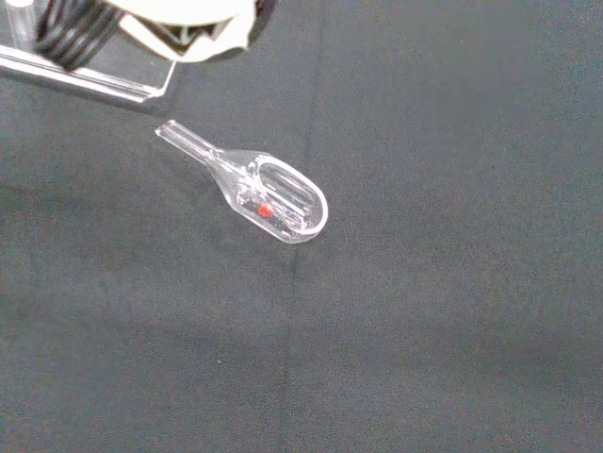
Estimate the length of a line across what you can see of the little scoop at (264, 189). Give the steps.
Actual size ≈ 10.6 cm
Endpoints: (165, 123), (323, 229)
Apparent size = sqrt((323 - 165)^2 + (229 - 123)^2) = 190 px
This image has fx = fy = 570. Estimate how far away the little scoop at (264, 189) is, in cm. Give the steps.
Depth = focal length * actual size / apparent size = 570 * 10.6 / 190 = 31.8 cm
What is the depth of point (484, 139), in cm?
40.8
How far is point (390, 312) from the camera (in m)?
0.307
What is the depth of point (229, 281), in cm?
29.1
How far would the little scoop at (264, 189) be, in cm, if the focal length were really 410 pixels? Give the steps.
Depth = focal length * actual size / apparent size = 410 * 10.6 / 190 = 22.9 cm
